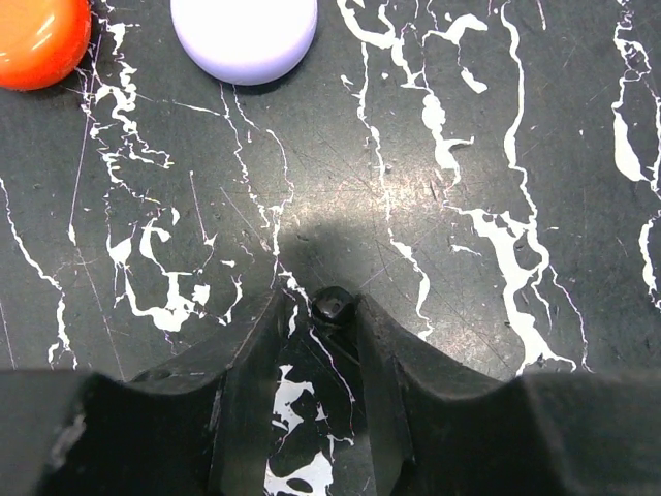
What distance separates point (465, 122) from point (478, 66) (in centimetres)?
2.2

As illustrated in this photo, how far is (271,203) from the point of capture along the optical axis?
0.15 metres

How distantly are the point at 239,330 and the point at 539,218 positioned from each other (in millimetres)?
119

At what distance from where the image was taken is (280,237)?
0.496 ft

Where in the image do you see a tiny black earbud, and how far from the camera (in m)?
(332, 304), 0.148 m

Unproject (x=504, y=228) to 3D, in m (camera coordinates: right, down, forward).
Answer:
(0.068, -0.008, 0.152)

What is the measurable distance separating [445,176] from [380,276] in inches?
1.76

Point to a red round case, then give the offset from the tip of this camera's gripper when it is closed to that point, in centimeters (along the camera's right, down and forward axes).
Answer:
[36,36], offset (-9.2, -8.9, -1.9)

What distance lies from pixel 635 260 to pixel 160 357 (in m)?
0.18

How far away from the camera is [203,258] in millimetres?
151

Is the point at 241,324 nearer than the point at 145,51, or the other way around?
the point at 241,324

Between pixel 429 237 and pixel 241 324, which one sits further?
pixel 429 237

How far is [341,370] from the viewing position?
0.15 metres

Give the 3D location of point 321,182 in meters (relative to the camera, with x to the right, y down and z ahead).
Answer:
(0.000, -0.025, 0.151)

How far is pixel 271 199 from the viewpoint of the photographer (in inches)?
5.94

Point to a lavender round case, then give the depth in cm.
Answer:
[244, 36], 13.0 cm

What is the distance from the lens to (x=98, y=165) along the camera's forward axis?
0.15m

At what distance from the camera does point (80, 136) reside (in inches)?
5.89

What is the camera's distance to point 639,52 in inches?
5.96
